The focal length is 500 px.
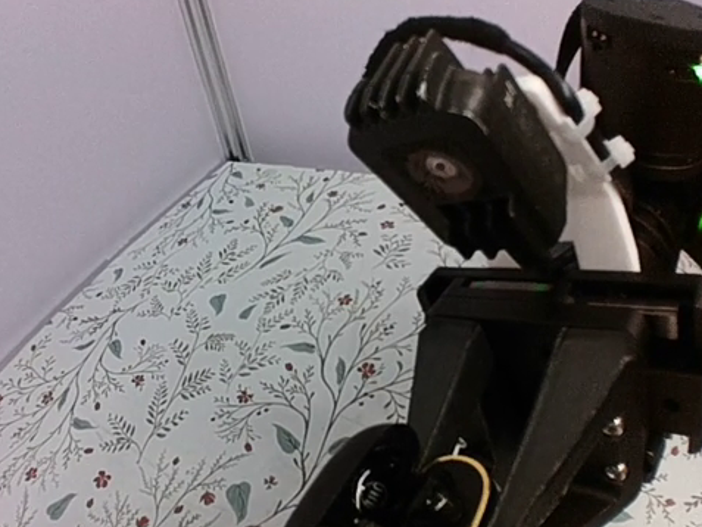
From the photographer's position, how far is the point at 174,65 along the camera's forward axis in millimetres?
673

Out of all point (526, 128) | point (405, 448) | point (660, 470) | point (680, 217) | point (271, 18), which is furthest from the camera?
point (271, 18)

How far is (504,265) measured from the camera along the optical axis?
0.528ft

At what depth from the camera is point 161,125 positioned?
0.68m

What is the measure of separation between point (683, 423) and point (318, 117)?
2.189 ft

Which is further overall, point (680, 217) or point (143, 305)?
point (143, 305)

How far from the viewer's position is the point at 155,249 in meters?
0.60

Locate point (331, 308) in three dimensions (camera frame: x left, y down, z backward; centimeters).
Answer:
(1.8, 4.3, -48.0)

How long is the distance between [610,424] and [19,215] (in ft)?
1.97

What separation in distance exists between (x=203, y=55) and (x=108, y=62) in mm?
176

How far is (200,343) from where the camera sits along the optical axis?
1.523ft

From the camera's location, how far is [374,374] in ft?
1.35

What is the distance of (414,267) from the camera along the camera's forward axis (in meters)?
0.51

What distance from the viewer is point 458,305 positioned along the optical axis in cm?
15.4

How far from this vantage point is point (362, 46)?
2.031 ft

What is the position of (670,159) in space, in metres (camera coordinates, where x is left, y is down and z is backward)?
(-0.114, -0.038, -0.152)

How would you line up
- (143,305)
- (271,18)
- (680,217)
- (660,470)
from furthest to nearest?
1. (271,18)
2. (143,305)
3. (660,470)
4. (680,217)

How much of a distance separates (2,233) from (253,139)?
43.6 cm

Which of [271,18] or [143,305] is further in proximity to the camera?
[271,18]

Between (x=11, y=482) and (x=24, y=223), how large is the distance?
0.30m

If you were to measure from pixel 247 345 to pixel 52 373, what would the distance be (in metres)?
0.22

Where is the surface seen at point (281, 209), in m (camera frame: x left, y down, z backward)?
(0.087, -0.068, -0.630)

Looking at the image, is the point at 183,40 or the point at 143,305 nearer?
the point at 143,305
